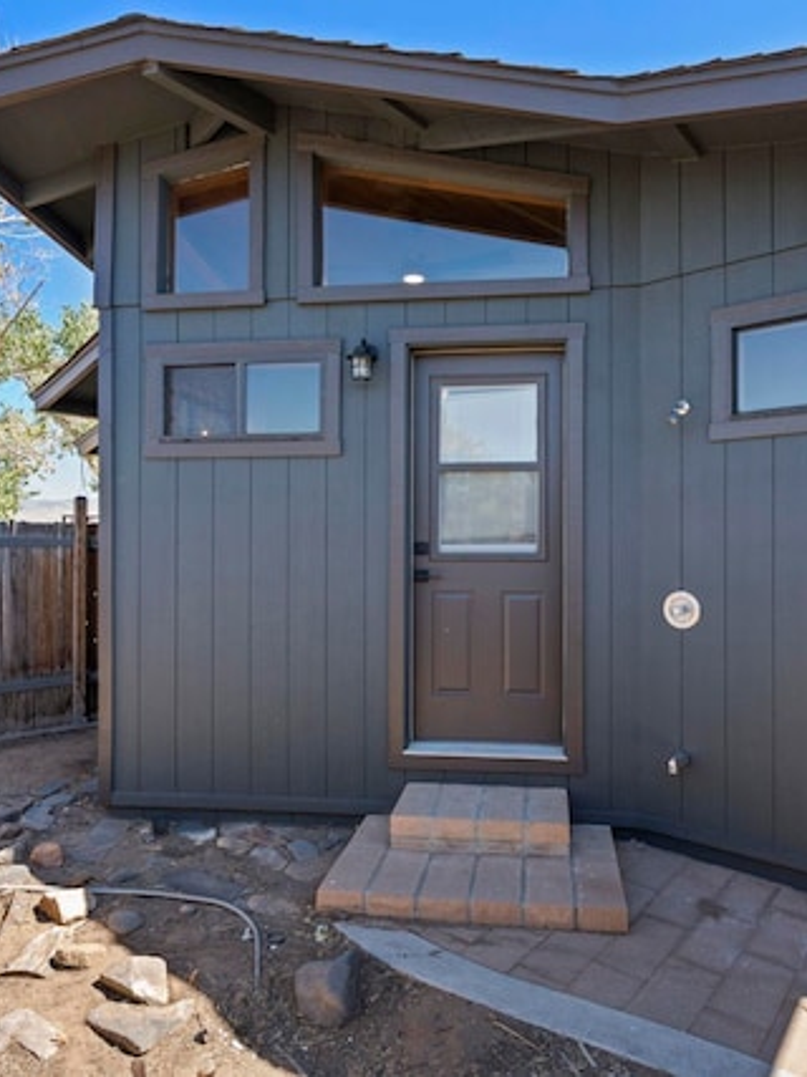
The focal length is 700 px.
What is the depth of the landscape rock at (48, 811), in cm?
324.2
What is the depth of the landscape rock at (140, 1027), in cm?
181.5
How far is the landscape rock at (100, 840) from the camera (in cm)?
298.4
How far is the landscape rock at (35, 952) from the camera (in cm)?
208.0
